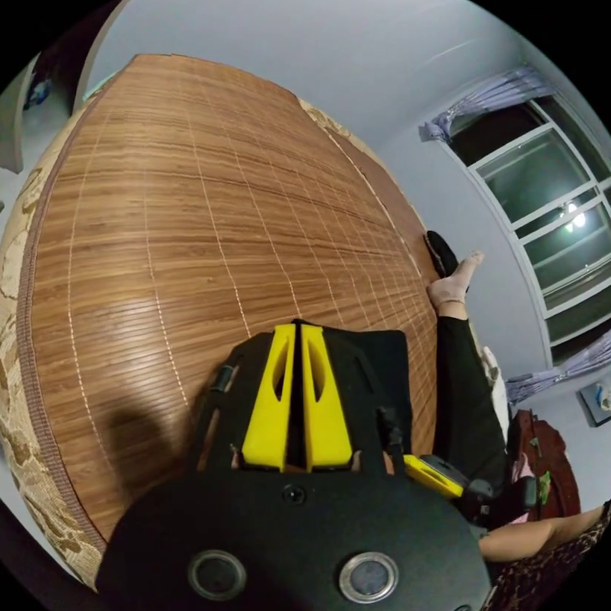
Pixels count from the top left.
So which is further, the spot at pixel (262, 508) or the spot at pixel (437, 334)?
spot at pixel (437, 334)
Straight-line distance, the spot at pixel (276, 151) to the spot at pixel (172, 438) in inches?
19.9
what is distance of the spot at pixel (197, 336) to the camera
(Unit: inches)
6.2
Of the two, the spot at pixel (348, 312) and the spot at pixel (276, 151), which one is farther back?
spot at pixel (276, 151)
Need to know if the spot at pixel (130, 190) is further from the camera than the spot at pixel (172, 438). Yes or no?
Yes.
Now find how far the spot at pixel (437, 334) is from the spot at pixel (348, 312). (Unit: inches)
17.3
